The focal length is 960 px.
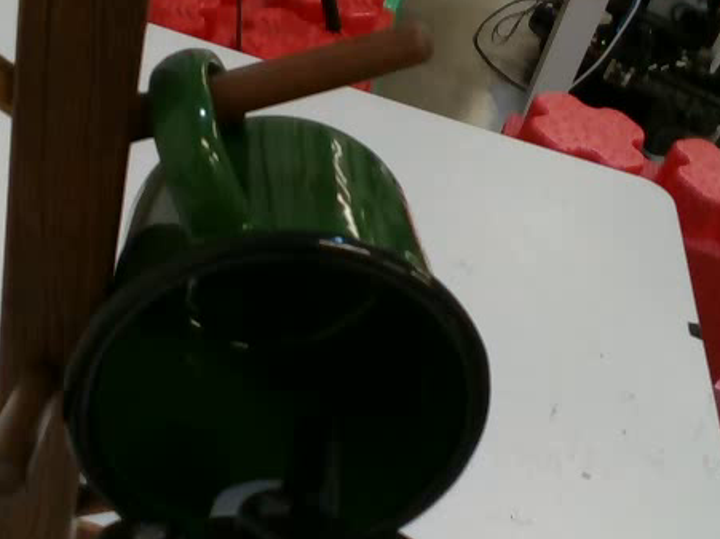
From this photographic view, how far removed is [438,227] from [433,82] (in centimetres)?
154.4

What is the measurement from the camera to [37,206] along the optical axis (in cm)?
19.9

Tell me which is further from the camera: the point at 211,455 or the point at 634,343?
the point at 634,343

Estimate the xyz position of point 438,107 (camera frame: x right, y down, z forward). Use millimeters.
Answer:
(169, -352, 2084)

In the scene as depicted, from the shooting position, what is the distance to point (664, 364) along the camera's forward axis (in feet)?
2.074

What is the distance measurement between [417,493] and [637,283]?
1.677 feet

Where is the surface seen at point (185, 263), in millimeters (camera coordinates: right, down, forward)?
(-33, -1, 182)

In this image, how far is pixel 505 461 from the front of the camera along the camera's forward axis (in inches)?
20.91

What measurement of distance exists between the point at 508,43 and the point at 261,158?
7.569 feet

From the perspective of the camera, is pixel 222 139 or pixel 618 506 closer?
pixel 222 139

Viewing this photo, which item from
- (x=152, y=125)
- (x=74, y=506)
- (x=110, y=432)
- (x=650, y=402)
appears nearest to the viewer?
(x=152, y=125)

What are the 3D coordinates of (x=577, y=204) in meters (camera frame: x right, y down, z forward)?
(0.171, -0.051, 0.759)

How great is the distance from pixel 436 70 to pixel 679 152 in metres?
1.296

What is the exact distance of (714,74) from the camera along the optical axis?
2110 millimetres

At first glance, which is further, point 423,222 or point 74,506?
point 423,222

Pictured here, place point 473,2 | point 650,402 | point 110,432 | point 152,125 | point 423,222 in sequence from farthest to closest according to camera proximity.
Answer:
point 473,2 → point 423,222 → point 650,402 → point 110,432 → point 152,125

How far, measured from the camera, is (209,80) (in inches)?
7.86

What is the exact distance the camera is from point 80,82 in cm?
18.4

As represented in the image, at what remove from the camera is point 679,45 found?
6.899ft

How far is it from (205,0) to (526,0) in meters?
1.832

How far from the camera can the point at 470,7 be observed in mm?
2557

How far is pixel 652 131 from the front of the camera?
2.091m

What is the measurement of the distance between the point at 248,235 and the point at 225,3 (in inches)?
36.61
